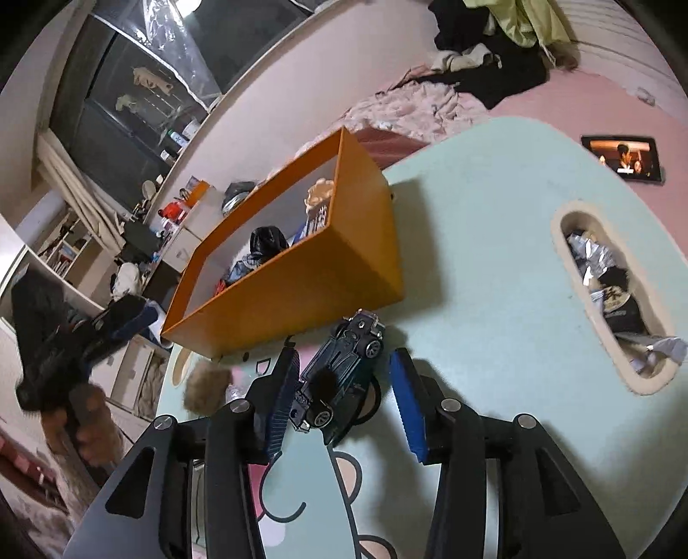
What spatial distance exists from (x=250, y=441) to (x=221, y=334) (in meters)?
0.142

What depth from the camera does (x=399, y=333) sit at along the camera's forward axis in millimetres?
125

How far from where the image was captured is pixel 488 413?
0.250ft

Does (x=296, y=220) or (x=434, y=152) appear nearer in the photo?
(x=434, y=152)

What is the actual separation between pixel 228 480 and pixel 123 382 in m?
1.852

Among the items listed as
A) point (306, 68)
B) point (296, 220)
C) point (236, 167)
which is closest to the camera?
point (296, 220)

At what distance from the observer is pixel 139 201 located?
1.641 metres

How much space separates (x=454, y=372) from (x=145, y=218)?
86.68 inches

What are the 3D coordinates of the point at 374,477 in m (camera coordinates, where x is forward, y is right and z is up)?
(0.087, 0.015, -0.081)

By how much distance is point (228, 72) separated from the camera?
3.524ft

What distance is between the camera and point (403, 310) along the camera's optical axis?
0.131 m

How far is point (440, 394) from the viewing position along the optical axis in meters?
0.077

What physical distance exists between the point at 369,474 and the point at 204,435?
69 mm

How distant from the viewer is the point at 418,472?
3.09 inches

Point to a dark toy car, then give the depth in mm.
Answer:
[340,374], 109 mm

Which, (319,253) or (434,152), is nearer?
(319,253)

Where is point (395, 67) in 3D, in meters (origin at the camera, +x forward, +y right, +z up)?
(0.984, 0.293, 1.100)

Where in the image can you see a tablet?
(621, 159)

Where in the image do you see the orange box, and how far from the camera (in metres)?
(301, 288), 0.131 metres

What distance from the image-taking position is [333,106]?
3.875 feet
